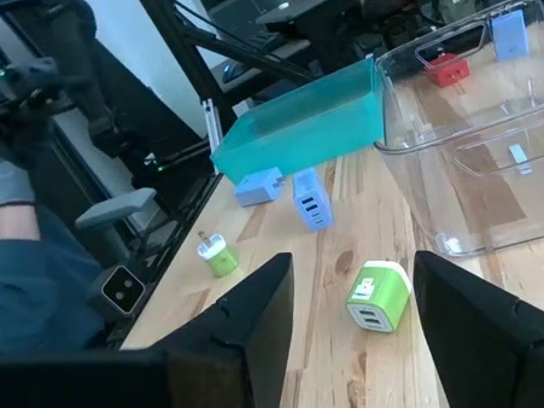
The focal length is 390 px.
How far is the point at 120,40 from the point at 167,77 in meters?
0.465

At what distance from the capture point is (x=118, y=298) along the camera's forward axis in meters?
0.447

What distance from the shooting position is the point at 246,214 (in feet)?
1.761

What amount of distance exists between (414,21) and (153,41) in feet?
10.739

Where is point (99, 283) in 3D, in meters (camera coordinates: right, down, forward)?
(-0.184, 0.085, 0.450)

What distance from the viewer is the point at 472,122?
425 millimetres

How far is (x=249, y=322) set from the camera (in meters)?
0.068

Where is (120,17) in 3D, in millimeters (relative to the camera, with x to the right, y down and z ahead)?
(-1244, -1546, 3399)

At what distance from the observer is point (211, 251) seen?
1.393ft

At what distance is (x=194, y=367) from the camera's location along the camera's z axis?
0.139ft

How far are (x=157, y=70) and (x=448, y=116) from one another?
3.504 metres

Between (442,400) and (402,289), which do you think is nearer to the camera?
(442,400)

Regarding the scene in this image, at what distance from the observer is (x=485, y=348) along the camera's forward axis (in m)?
0.066

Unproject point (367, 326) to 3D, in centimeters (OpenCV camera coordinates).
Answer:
(6.8, 8.7, 27.2)

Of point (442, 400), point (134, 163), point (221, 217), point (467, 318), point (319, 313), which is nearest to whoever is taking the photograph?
point (467, 318)

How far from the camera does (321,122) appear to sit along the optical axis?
0.510 m

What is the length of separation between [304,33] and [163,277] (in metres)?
0.915

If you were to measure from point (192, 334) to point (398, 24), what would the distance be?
694 mm

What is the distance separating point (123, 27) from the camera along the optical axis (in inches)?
135.12

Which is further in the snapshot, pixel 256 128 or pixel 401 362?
pixel 256 128

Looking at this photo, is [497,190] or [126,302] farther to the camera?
[126,302]

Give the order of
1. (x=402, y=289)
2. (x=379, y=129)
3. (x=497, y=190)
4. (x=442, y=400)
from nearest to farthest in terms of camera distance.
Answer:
(x=442, y=400) < (x=497, y=190) < (x=402, y=289) < (x=379, y=129)

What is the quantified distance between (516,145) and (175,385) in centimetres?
23.9
